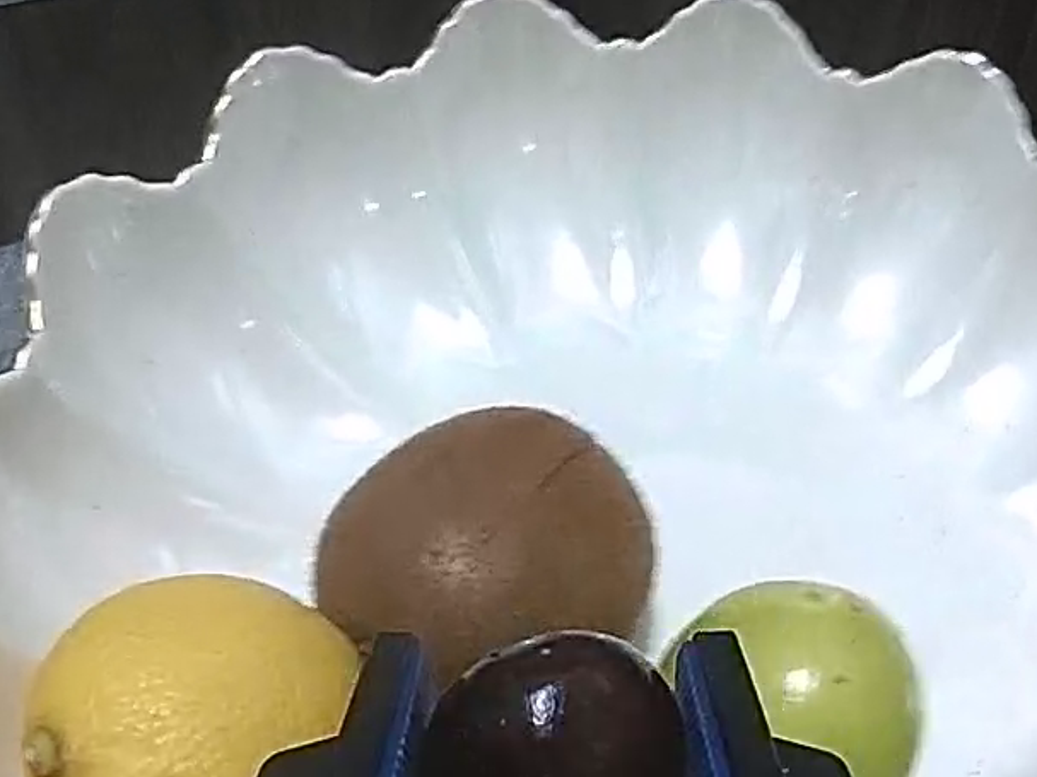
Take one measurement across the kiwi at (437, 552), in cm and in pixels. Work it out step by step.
True span ≈ 5.9 cm
Edge pixels: (314, 582), (642, 503)
Span in the image = sqrt((642 - 314)^2 + (582 - 503)^2) = 337 px
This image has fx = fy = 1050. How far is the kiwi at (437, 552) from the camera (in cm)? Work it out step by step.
Distance from the camera = focal length * true span / span in the image = 1050 * 5.9 / 337 = 18.4 cm
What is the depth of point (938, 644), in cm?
21.5
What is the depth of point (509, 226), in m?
0.263
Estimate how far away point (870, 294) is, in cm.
26.3
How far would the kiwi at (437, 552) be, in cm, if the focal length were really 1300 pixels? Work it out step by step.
Distance from the camera = focal length * true span / span in the image = 1300 * 5.9 / 337 = 22.8 cm
